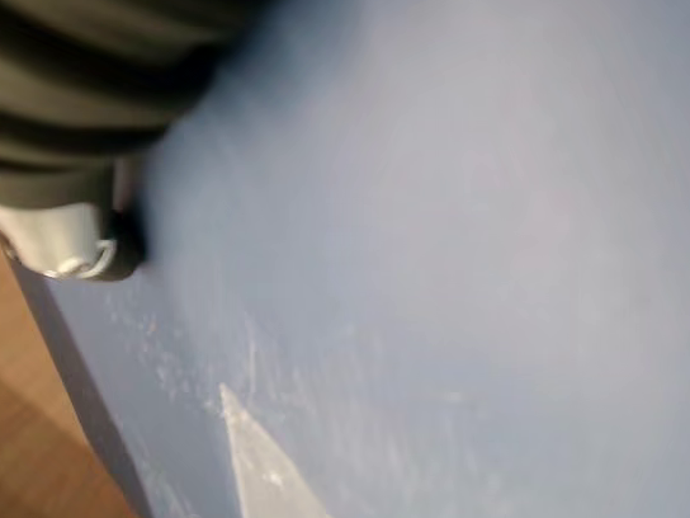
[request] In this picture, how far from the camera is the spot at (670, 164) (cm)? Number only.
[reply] 8.0
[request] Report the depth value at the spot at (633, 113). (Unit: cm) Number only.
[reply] 8.0
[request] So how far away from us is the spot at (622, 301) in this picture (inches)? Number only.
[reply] 3.5
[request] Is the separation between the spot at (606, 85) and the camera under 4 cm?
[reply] No
